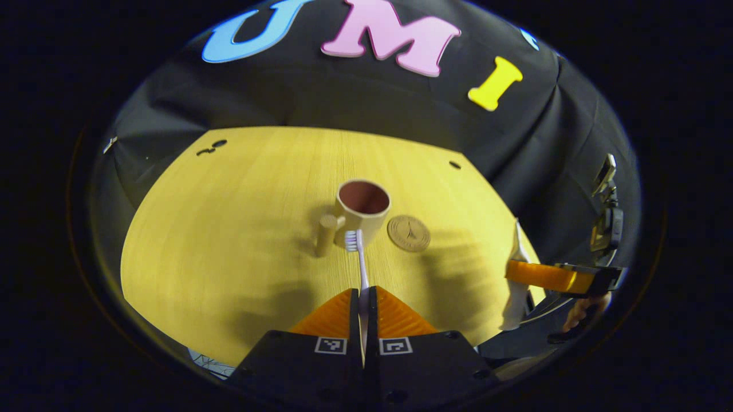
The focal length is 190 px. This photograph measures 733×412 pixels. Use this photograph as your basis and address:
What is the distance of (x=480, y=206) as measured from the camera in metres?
0.481

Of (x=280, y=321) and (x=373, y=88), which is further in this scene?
(x=373, y=88)

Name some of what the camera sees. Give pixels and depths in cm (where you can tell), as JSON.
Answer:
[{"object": "yellow wooden desk", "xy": [229, 229], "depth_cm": 25.5}, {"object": "beige cup", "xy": [359, 210]}, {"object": "white toothbrush", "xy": [363, 274]}, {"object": "wooden peg handle", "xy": [326, 235], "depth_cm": 21.4}, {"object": "round cork coaster", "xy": [408, 233], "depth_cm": 34.6}]

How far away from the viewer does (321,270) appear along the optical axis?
0.847 ft

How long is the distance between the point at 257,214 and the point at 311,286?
0.175 m

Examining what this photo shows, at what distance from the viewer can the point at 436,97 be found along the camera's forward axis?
1.482 feet

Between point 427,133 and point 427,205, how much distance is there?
1.223ft

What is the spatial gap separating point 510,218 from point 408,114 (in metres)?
0.539

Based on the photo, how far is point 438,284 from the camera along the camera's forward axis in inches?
11.01

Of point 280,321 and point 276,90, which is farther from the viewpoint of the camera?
point 276,90

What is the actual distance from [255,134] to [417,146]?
58.6 centimetres

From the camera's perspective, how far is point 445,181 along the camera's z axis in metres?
0.523

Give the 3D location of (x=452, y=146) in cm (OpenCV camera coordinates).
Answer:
(35.7, -30.1, 65.7)

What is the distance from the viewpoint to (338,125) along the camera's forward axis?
54.9cm

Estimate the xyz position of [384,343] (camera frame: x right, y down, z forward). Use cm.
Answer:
(0.9, 7.0, 6.3)

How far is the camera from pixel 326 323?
0.084m

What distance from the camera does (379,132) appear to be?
0.604 meters

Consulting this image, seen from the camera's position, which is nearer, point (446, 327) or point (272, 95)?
point (446, 327)
